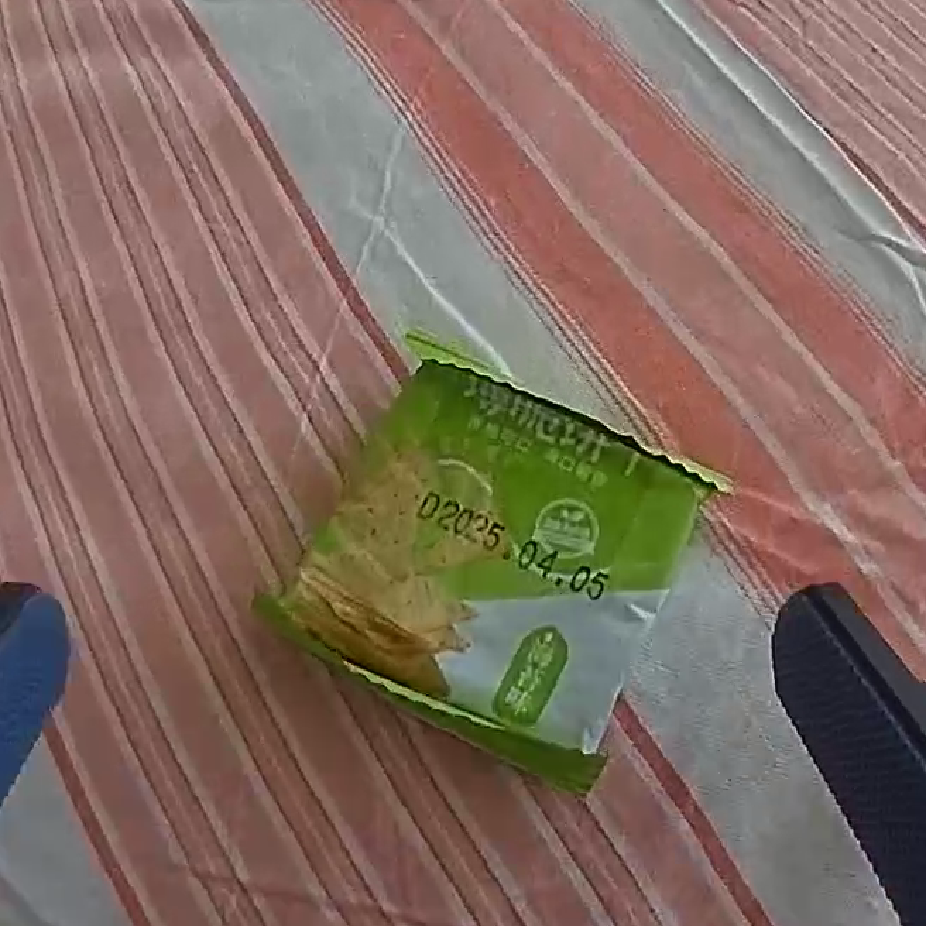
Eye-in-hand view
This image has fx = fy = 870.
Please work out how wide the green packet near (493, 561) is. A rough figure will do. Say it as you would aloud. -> Two inches.
